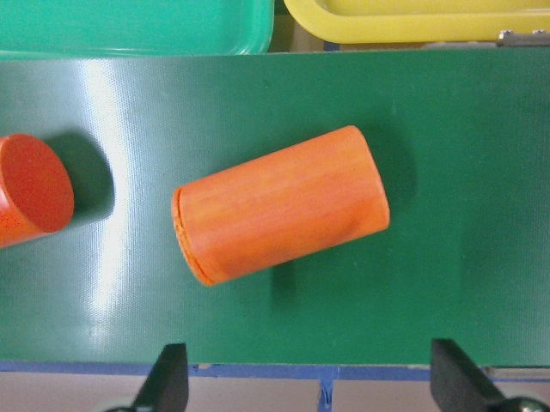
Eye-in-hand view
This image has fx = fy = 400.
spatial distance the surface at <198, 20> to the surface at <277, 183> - 0.152 metres.
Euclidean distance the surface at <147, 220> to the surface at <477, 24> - 0.202 metres.
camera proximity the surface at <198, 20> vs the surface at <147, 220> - The surface at <147, 220>.
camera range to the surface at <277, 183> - 0.155 metres.
